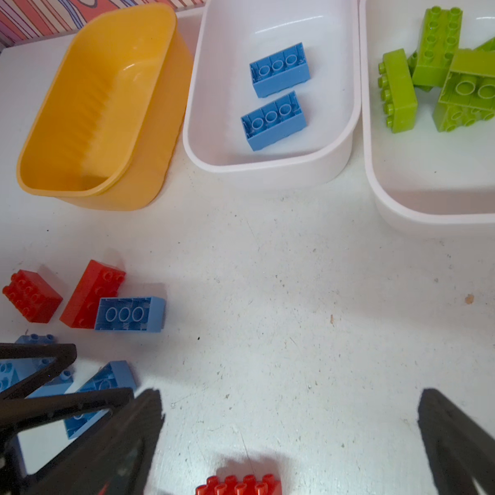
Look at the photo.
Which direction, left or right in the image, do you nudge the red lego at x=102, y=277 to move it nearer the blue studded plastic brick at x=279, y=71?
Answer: right
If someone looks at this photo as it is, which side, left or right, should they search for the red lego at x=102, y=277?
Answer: left
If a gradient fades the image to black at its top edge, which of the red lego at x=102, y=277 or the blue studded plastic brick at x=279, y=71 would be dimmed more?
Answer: the blue studded plastic brick
